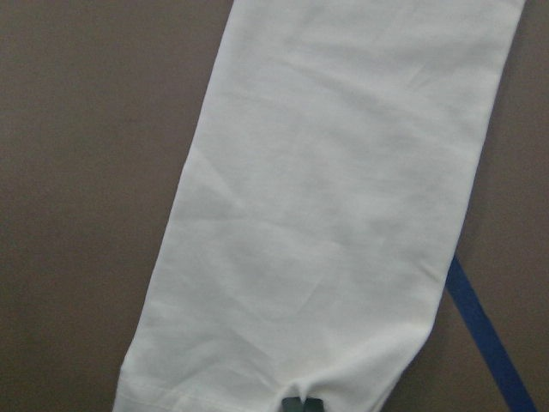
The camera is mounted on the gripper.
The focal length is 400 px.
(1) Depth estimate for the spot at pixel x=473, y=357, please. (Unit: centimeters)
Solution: 16.8 centimeters
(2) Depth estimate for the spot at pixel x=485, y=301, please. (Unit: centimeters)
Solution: 17.1 centimeters
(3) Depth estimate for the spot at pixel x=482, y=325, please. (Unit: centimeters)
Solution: 16.9 centimeters
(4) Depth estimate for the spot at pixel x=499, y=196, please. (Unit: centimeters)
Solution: 17.7 centimeters
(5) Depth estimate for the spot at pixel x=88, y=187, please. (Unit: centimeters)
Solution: 18.6 centimeters
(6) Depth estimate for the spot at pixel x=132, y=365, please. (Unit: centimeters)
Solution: 17.2 centimeters
